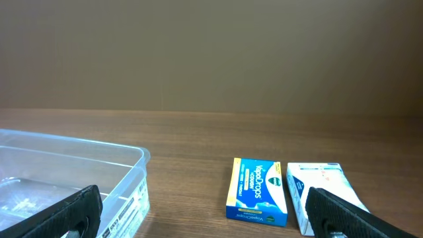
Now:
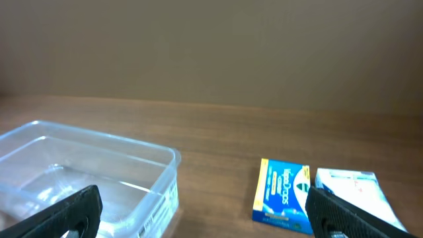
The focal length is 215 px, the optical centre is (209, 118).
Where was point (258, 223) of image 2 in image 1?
[232, 220]
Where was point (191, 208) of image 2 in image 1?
[163, 211]
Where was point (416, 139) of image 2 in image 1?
[373, 134]
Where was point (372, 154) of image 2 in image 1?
[337, 149]
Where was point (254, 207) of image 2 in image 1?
[228, 204]
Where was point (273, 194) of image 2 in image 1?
[246, 189]
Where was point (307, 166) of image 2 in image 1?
[278, 162]
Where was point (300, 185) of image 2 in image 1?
[272, 179]
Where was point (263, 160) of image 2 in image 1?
[235, 159]
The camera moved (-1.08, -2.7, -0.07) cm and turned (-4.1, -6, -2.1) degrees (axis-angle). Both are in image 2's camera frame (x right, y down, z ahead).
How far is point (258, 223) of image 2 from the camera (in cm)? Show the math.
In image 1: (232, 220)
Lens distortion: small
Without the rotation = (232, 220) rotated by (4.1, 6, 2.1) degrees = (251, 204)
Parallax in y = 204 - 223 = -19 px
Pixels from centre = 204 - 118 = 86 px
Depth = (focal length × move down - pixels from centre × move ahead) / parallax = (215 × (-2.7) - 86 × (-0.07)) / (-19) = (-580.5 - (-6.02)) / (-19) = -574.48 / (-19) = 30.2 cm
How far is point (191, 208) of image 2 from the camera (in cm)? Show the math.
In image 1: (163, 211)
Lens distortion: small
Without the rotation = (163, 211) rotated by (4.1, 6, 2.1) degrees = (184, 191)
Parallax in y = 191 - 208 = -17 px
Pixels from centre = 191 - 118 = 73 px
Depth = (focal length × move down - pixels from centre × move ahead) / parallax = (215 × (-2.7) - 73 × (-0.07)) / (-17) = (-580.5 - (-5.11)) / (-17) = -575.39 / (-17) = 33.8 cm
